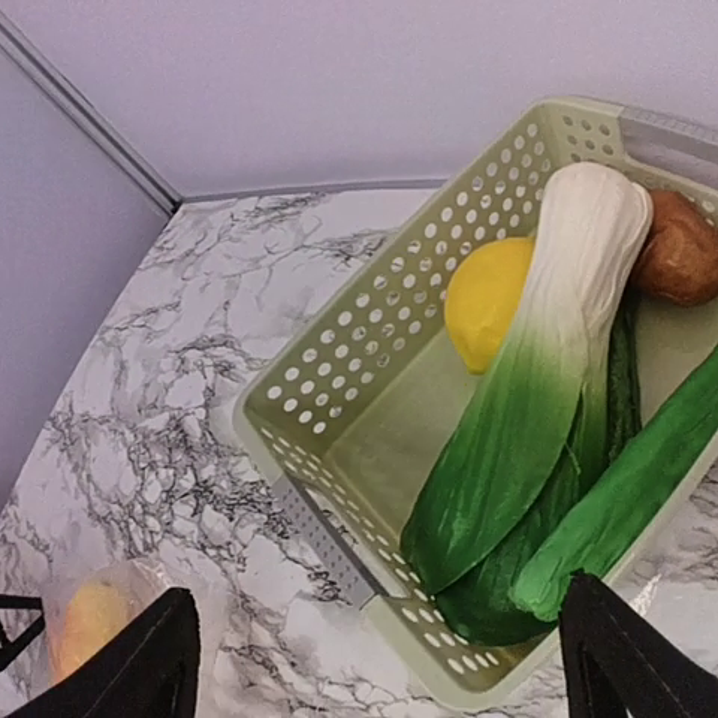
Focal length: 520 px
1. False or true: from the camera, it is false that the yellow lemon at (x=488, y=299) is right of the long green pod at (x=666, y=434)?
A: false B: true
B: true
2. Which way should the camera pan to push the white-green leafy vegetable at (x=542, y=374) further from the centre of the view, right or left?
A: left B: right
A: left
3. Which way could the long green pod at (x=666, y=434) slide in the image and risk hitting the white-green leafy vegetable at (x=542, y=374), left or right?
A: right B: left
B: left
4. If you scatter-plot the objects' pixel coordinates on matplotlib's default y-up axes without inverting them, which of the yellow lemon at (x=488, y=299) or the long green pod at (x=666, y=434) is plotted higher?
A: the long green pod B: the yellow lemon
A: the long green pod
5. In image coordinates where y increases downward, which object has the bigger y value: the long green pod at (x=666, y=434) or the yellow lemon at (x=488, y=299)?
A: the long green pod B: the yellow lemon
A: the long green pod
